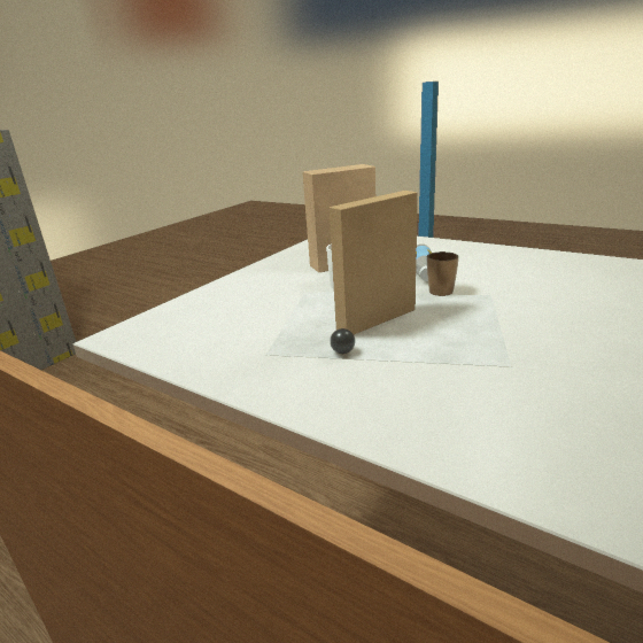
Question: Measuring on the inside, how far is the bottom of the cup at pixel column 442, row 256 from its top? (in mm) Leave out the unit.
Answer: 69

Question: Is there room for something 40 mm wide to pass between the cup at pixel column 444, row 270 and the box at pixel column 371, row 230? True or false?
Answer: true

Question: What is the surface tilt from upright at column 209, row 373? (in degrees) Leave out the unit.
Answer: 90

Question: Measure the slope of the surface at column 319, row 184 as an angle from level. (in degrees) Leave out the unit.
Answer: 90

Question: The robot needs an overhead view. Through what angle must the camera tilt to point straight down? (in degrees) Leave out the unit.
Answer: 65

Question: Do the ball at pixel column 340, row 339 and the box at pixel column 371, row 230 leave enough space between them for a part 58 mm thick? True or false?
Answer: false

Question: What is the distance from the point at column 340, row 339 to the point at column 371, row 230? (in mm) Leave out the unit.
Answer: 181

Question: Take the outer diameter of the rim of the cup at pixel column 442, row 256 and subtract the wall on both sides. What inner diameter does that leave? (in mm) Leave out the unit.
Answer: 52

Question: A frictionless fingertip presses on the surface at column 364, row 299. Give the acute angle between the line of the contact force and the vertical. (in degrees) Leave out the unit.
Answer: 90

